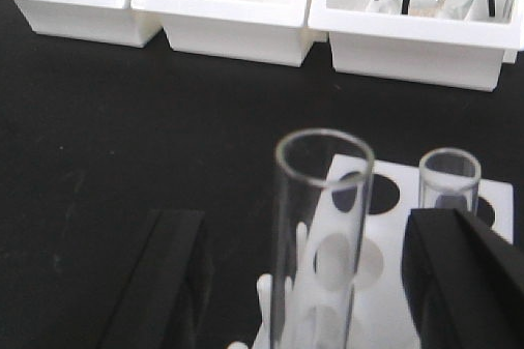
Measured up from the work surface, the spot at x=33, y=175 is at 0.000 m.
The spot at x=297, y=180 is 0.180 m above the work surface.
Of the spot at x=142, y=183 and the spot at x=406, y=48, the spot at x=142, y=183 is lower.
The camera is 0.243 m above the work surface.
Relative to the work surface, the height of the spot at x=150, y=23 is 0.018 m.
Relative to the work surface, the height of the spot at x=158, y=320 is 0.171 m.
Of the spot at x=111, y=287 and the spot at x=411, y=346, the spot at x=411, y=346 is lower.
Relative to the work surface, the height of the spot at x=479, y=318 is 0.167 m.
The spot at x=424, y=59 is 0.027 m above the work surface.
